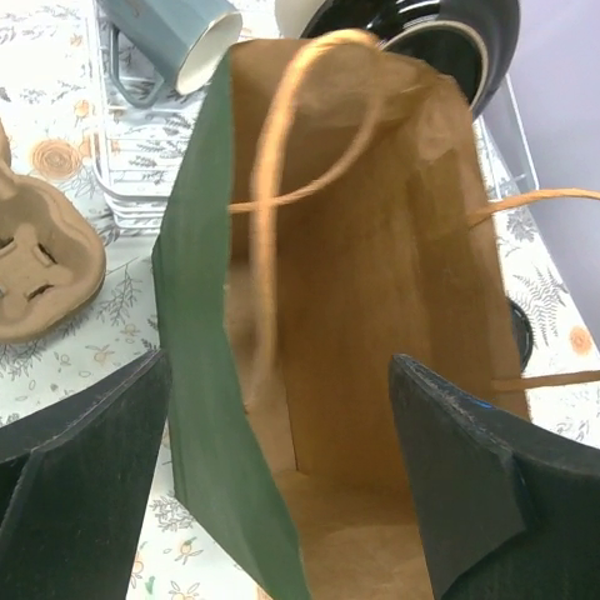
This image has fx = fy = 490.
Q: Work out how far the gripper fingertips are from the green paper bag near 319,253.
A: 22.0 cm
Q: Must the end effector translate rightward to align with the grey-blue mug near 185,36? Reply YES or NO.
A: NO
